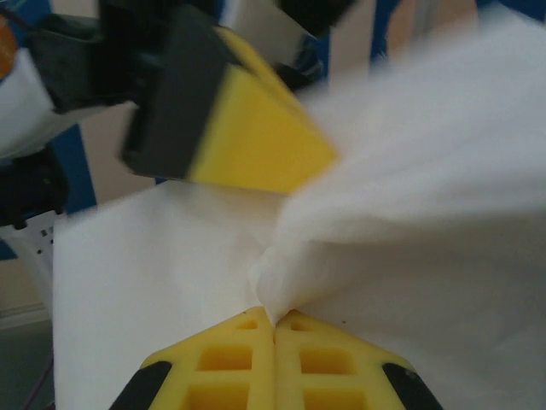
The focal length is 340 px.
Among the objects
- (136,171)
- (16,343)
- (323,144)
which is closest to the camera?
(323,144)

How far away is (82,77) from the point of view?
0.229m

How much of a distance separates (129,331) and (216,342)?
69 millimetres

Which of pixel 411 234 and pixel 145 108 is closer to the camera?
pixel 411 234

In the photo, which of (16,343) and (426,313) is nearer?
(426,313)

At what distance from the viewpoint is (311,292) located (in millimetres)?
84

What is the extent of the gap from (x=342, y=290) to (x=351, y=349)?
20 millimetres

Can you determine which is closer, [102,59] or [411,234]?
[411,234]

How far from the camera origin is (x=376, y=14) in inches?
26.99

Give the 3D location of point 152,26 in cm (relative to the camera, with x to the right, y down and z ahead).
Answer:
(-7.3, -10.9, 20.3)

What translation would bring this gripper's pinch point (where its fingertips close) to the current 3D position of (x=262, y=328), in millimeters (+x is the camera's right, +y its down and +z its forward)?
(-3, -5, -16)

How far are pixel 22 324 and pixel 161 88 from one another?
813 mm

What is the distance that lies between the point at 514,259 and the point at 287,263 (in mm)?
54

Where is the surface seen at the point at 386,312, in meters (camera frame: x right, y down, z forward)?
(0.031, 0.028, 0.089)

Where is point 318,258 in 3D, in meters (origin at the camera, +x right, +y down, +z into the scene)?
(0.012, 0.013, 0.082)

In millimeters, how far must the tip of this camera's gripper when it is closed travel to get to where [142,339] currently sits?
57

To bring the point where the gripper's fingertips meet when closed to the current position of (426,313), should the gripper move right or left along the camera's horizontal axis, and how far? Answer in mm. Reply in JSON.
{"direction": "right", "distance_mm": 40}

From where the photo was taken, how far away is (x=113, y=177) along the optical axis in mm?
696

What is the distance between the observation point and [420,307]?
0.088 m

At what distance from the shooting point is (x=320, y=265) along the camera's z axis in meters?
0.082

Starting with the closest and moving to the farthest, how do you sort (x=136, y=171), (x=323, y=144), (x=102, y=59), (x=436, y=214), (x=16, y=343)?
(x=436, y=214) < (x=323, y=144) < (x=136, y=171) < (x=102, y=59) < (x=16, y=343)

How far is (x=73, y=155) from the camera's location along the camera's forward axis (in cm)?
65.6

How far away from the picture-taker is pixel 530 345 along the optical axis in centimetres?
8.7

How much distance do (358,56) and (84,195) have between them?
65.5 centimetres

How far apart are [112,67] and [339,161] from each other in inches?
8.23

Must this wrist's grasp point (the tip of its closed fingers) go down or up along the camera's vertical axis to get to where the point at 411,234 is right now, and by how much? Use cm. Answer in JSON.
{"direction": "up", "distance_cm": 2.7}

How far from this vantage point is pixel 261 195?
0.108 meters
